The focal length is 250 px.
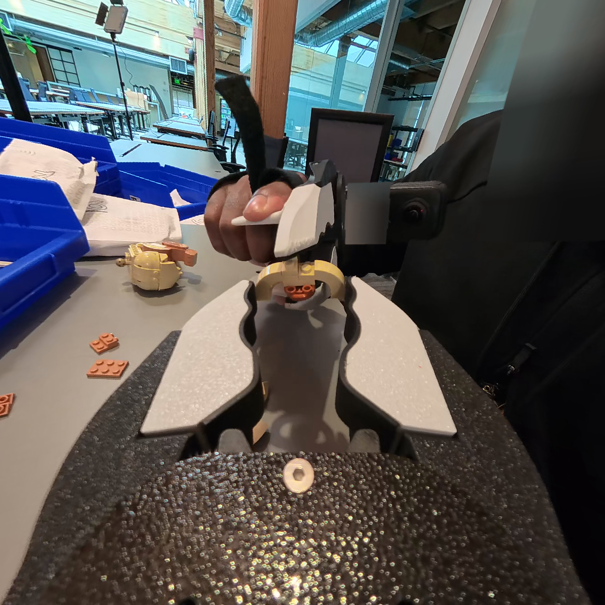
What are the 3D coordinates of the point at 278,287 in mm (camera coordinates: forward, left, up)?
(135, 13, 8)

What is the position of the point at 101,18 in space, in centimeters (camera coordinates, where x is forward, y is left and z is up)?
(255.2, 202.3, 285.3)

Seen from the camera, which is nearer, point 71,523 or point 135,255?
point 71,523

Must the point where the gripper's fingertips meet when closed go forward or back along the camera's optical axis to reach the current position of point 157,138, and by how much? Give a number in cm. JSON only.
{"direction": "forward", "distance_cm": 290.3}

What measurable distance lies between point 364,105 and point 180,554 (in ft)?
11.233

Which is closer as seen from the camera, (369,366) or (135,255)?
(369,366)

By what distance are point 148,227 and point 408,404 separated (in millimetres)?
434

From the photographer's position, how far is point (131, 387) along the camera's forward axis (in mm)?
70

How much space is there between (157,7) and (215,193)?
23.572 feet

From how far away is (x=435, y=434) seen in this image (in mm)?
60

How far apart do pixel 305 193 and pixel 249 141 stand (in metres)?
0.045

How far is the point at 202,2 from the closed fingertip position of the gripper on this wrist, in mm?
6091

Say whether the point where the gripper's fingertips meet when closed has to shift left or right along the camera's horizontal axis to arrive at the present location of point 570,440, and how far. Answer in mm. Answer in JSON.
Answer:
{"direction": "right", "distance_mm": 189}

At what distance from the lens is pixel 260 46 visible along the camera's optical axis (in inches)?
48.27

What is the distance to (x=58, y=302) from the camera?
267mm

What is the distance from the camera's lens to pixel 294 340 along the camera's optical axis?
11.00 inches

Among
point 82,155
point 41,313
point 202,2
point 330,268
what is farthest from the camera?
point 202,2

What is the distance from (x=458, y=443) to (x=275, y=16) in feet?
5.823

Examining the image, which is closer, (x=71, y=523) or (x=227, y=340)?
(x=71, y=523)

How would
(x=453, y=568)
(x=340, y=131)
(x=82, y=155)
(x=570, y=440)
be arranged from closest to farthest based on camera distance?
(x=453, y=568), (x=570, y=440), (x=82, y=155), (x=340, y=131)

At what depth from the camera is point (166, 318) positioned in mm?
275

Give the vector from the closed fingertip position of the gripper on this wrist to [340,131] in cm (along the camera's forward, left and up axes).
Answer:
(61.4, -11.3, 50.0)

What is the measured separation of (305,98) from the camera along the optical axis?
434.0 centimetres

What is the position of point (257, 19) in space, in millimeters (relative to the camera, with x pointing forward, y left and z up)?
(1197, 210, 1335)

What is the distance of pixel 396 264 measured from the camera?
416mm

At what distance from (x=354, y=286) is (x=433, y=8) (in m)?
5.125

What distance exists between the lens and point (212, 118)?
3864mm
